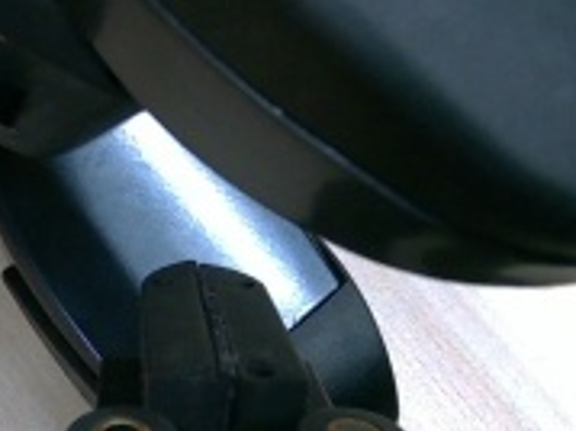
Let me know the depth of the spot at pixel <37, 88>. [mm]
Somewhere near 80 millimetres.

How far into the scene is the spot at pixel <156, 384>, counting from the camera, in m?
The depth is 0.063 metres.

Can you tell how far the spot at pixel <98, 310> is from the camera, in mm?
Estimated at 103 millimetres.

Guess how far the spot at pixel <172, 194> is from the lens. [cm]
12.2 centimetres, roughly.

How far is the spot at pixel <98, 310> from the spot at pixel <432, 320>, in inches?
It comes to 2.7 inches.

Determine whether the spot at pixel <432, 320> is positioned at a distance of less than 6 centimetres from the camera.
no

